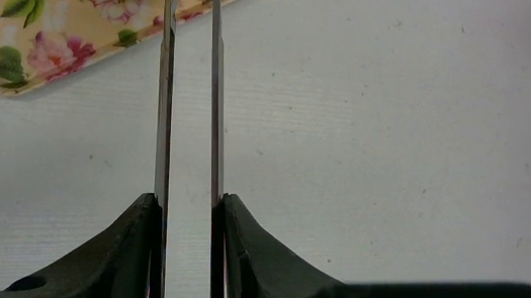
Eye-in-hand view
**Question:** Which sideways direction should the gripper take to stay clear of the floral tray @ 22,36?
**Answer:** right

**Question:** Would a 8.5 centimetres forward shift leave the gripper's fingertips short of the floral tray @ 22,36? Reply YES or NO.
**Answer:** YES

